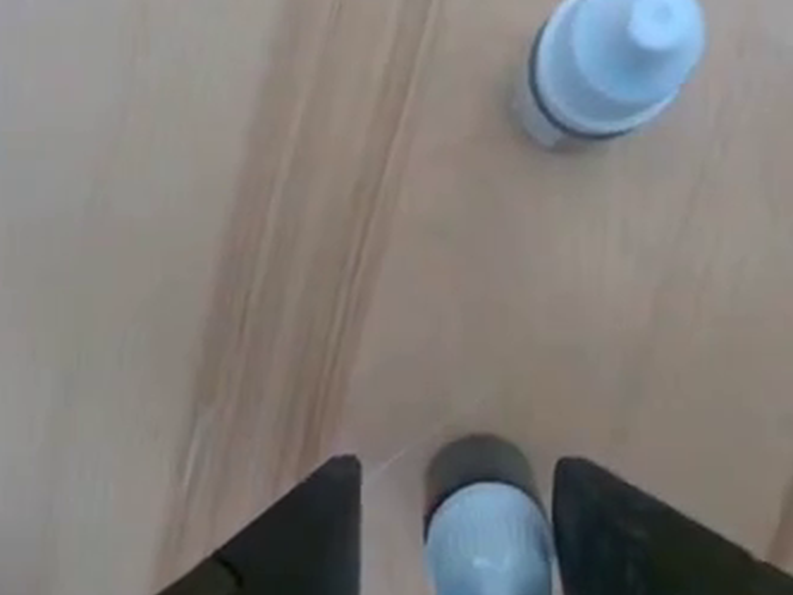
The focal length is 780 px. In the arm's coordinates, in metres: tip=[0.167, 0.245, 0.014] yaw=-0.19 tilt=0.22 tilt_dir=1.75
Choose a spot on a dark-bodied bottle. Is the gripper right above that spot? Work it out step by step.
Dark-bodied bottle: pixel (486, 546)
Where the gripper would land: (453, 513)
Error right in the picture ≈ 0.004 m
Error up in the picture ≈ 0.000 m
Picture right, in the arm's axes = (cos(yaw), sin(yaw)) = (cos(-0.19), sin(-0.19)) = (0.982, -0.189)
Picture up, in the arm's axes = (-sin(yaw), cos(yaw)) = (0.189, 0.982)
Move = error right * picture right + error up * picture up = 0.004 * (0.982, -0.189) + 0.000 * (0.189, 0.982) = (0.004, -0.001) m
Goal = tip + move = (0.167, 0.245) + (0.004, -0.001) = (0.171, 0.244) m
Distance to move = sqrt(0.004^2 + (-0.001)^2) = 0.004 m
Lined up (within 0.02 m)? 0.004 < 0.02, so yes
